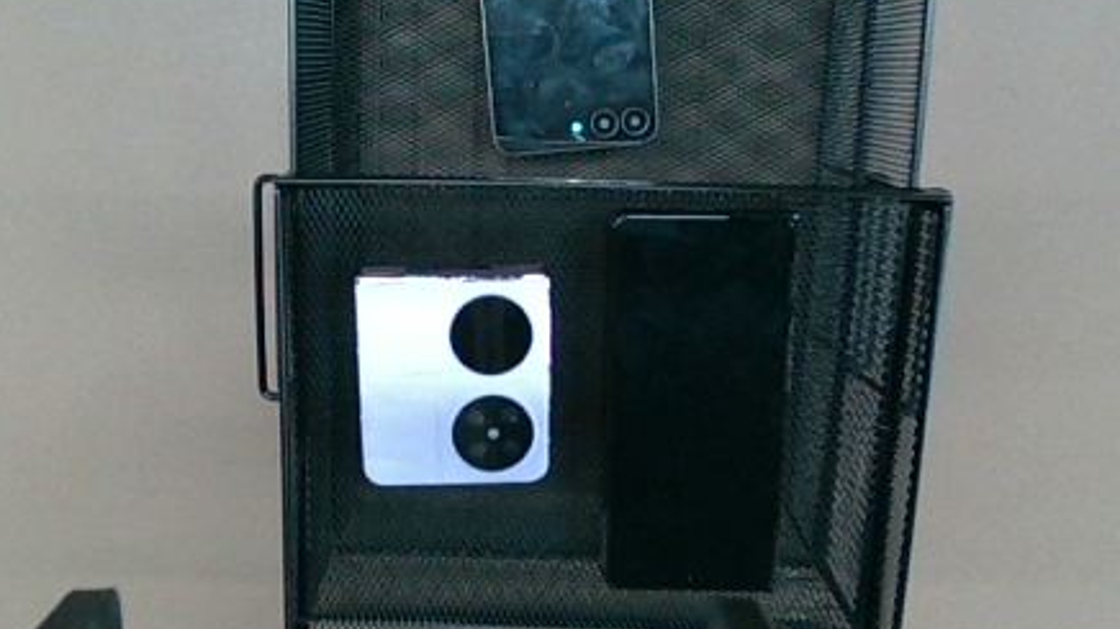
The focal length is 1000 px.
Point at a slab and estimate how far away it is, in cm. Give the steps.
Pixel: (700, 399)
Opposite edges: (692, 588), (704, 216)
Span in pixels = √((704 - 692)² + (588 - 216)²) = 372 px
Actual span ≈ 15.7 cm
Distance = focal length × actual span / span in pixels = 1000 × 15.7 / 372 = 42.2 cm
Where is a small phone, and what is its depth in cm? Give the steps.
Pixel: (566, 52)
Opposite edges: (483, 60), (654, 46)
Span in pixels = √((654 - 483)² + (60 - 46)²) = 172 px
Actual span ≈ 7.3 cm
Distance = focal length × actual span / span in pixels = 1000 × 7.3 / 172 = 42.4 cm
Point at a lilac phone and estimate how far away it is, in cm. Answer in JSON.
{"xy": [455, 378], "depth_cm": 38.5}
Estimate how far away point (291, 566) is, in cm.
40.4
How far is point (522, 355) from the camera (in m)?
0.384
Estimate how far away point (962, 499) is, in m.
0.544
